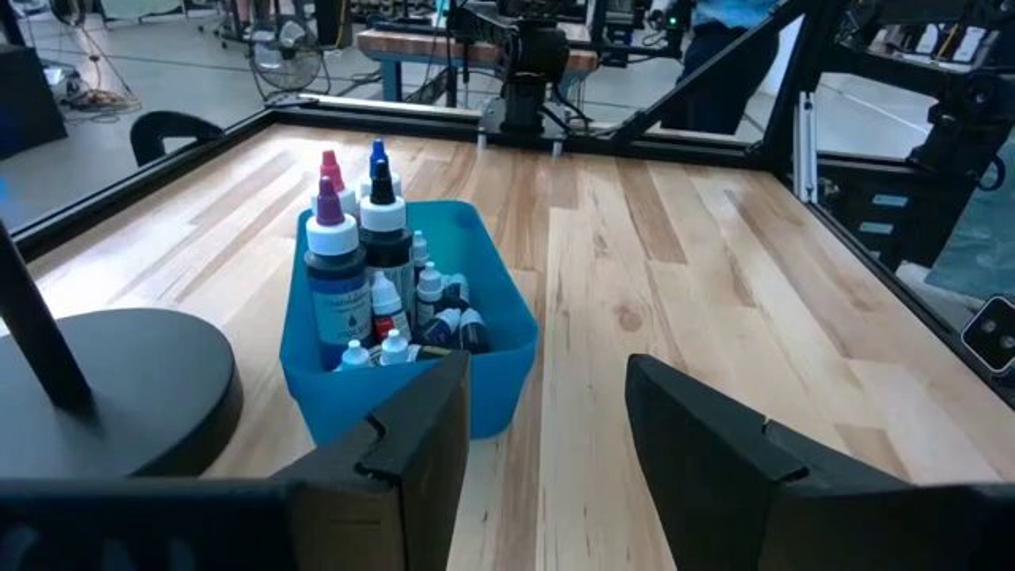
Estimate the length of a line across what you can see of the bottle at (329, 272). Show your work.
Physical size ~ 3.0 cm
Edges: (309, 276), (365, 267)
Apparent size = sqrt((365 - 309)**2 + (276 - 267)**2) = 57 px
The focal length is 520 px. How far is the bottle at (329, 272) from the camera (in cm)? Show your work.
Depth = focal length * physical size / apparent size = 520 * 3.0 / 57 = 27.4 cm
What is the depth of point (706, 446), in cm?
7.4
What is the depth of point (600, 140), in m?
0.743
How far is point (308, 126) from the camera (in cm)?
76.5
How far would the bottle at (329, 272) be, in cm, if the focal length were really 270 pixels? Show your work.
Depth = focal length * physical size / apparent size = 270 * 3.0 / 57 = 14.2 cm
